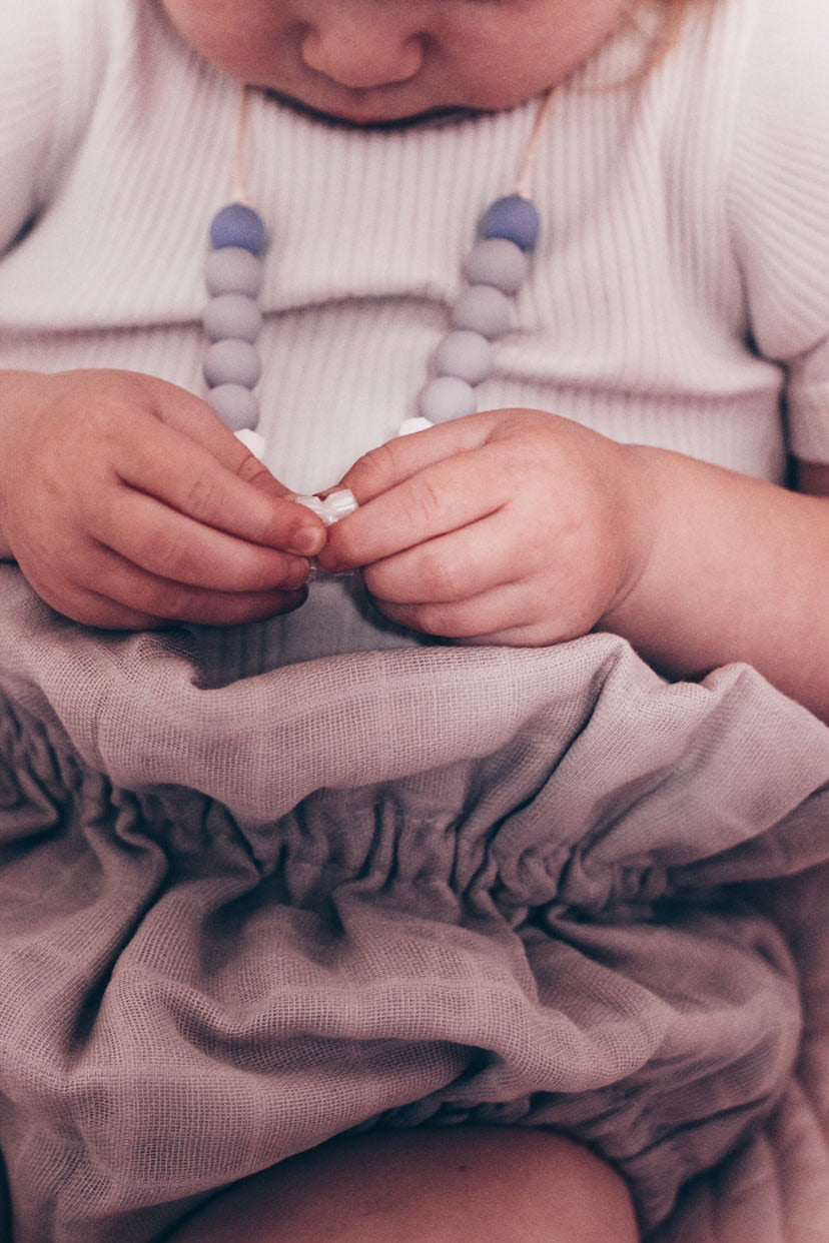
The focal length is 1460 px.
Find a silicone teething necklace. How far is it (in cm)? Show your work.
Pixel: (454, 349)
Endpoints: (207, 338), (525, 275)
Span in the image = √((525 − 207)² + (338 − 275)²) = 324 px
Real span ≈ 9.0 cm
Depth = focal length × real span / span in the image = 1460 × 9.0 / 324 = 40.6 cm
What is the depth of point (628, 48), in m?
0.41
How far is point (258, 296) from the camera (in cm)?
41.6
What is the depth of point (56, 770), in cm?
35.6
